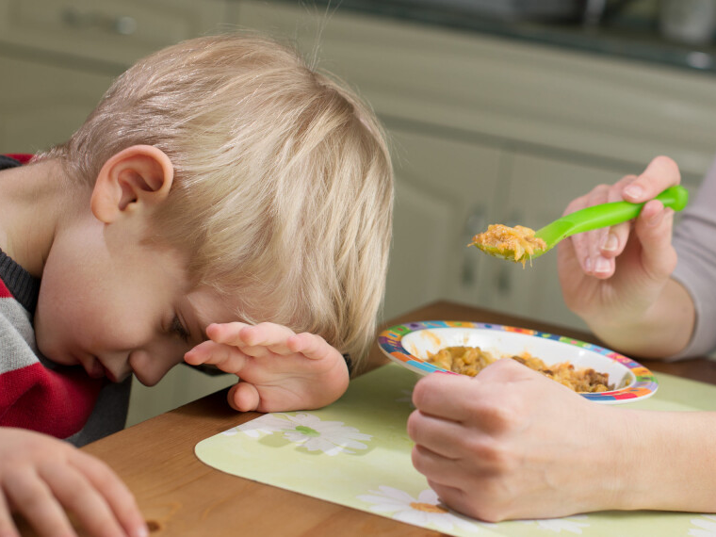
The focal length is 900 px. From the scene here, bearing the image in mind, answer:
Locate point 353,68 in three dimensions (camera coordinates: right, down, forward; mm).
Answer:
(-10, -466, 2094)

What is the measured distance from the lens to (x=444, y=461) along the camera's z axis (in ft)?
1.80

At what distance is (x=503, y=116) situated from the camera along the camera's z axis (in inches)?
79.2

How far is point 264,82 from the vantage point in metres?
0.78

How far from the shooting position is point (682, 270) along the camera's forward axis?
105 centimetres

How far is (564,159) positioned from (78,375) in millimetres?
1395

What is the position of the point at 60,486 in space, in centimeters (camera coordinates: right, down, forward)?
(-15, 11, 46)

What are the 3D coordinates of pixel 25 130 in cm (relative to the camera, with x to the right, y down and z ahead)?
(-87, -36, 240)

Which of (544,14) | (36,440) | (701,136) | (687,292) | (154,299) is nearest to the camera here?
(36,440)

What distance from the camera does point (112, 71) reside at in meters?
2.26

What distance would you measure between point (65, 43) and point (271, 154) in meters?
1.75

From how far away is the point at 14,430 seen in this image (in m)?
0.50

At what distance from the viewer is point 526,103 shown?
6.54 feet

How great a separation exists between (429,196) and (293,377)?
4.73ft

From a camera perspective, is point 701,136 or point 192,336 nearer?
point 192,336

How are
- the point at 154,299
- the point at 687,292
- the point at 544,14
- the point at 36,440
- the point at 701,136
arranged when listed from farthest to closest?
the point at 544,14, the point at 701,136, the point at 687,292, the point at 154,299, the point at 36,440

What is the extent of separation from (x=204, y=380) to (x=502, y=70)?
94 centimetres

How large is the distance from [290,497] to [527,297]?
5.26ft

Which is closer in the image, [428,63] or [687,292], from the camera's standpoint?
[687,292]

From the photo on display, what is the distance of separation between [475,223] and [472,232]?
0.02 m

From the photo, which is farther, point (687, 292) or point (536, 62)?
point (536, 62)

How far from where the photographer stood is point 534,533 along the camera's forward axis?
533 millimetres

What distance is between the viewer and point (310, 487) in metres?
0.55
